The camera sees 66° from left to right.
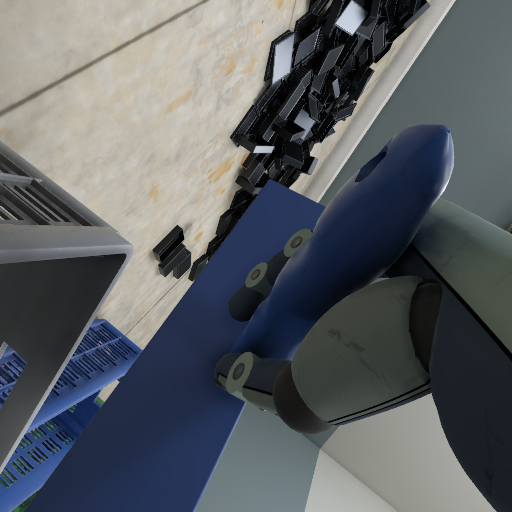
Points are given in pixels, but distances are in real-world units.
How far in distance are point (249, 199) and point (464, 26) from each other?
158.4 centimetres

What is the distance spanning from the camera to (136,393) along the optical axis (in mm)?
153

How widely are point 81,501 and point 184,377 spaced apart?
5.2cm

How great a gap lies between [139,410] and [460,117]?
2346 mm

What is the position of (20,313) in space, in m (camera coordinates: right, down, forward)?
(-0.217, 0.053, 0.364)

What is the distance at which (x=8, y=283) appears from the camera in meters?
0.365

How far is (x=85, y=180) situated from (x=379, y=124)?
1922mm

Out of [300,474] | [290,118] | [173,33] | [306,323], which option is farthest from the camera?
[300,474]

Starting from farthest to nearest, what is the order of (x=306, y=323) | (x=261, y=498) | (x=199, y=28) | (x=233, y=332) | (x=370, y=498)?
(x=370, y=498) → (x=261, y=498) → (x=199, y=28) → (x=233, y=332) → (x=306, y=323)

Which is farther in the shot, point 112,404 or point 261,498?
point 261,498

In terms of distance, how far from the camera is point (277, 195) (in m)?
0.244

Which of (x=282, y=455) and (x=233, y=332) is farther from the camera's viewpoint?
(x=282, y=455)

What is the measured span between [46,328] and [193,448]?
0.269 m

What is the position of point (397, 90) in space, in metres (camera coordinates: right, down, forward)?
(0.765, -0.894, 2.135)

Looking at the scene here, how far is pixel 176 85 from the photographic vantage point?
2.213 ft

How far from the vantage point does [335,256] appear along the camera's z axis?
0.092 metres

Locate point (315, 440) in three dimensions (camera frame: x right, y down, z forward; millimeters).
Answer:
(382, 1183, 2534)

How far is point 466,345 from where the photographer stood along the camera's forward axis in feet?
0.206

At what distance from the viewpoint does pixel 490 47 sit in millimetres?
1984

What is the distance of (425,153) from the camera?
7.2 cm

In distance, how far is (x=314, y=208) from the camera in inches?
9.61

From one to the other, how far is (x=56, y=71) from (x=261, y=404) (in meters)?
0.499
